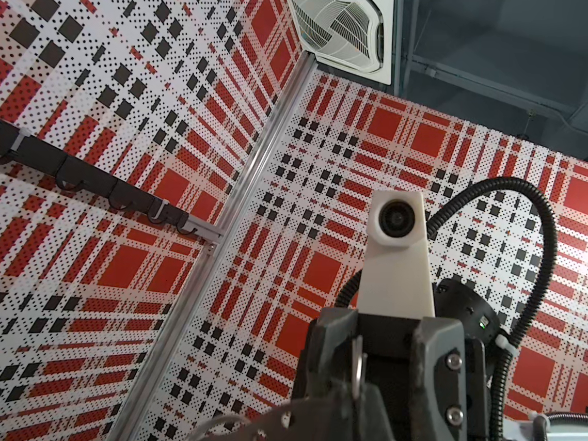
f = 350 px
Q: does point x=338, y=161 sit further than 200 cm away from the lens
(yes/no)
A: No
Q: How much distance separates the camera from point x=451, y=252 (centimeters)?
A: The camera is 73 cm from point x=451, y=252.
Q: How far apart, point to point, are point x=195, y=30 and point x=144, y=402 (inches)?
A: My estimate is 28 in.
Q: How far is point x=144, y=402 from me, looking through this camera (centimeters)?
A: About 82 cm from the camera.
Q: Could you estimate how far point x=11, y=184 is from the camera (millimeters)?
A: Maybe 465 mm.
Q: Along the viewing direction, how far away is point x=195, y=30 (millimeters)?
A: It's 581 mm away.
